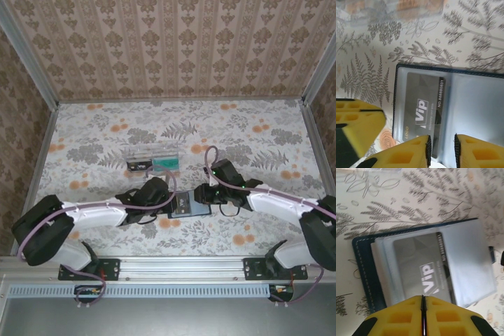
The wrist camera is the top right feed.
Is the gripper to the left of the VIP card at [420, 107] in the image? (Y/N) N
If the end effector travels 10 centimeters straight along where it's pointed, does it stop short of the VIP card at [420, 107]? (Y/N) N
